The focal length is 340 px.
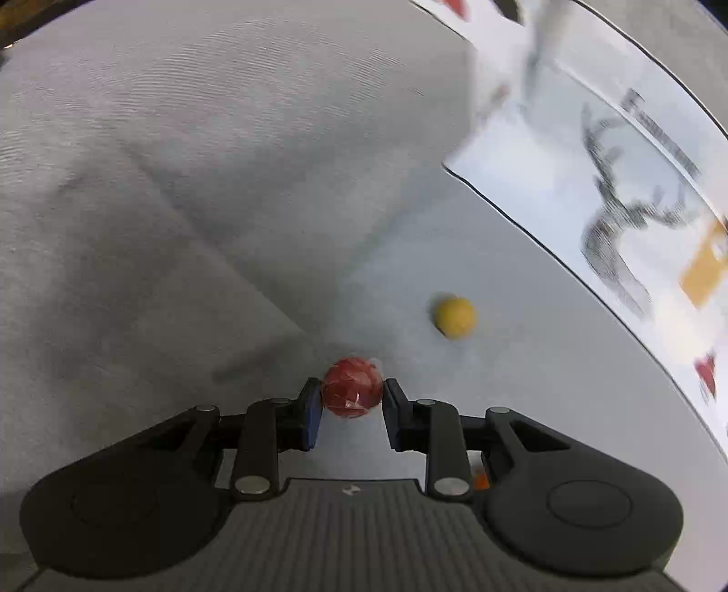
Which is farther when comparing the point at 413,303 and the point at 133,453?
the point at 413,303

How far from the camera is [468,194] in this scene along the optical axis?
29.6 centimetres

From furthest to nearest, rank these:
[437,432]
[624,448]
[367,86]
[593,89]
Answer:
[593,89] → [624,448] → [367,86] → [437,432]

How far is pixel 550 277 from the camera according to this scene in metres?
0.27

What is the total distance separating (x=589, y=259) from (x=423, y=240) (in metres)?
0.20

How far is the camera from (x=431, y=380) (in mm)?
214

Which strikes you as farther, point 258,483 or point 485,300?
point 485,300

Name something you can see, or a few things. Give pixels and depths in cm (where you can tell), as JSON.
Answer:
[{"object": "grey cloth", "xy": [182, 182]}, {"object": "yellow ball fruit", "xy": [454, 317], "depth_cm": 22.3}, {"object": "small red fruit", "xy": [353, 387], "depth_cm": 14.2}]

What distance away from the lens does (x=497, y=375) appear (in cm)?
22.3

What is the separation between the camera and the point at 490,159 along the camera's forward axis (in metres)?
0.32

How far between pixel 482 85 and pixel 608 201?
225mm

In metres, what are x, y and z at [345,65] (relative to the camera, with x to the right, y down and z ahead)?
(-0.005, -0.113, 0.130)

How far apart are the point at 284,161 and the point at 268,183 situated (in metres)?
0.01

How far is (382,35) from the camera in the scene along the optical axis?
0.14m

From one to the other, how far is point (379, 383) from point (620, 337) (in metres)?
0.28

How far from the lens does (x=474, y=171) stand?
0.31 metres

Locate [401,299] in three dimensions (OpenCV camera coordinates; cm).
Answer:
(3.3, -0.4, 23.7)

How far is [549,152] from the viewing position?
32.6 centimetres
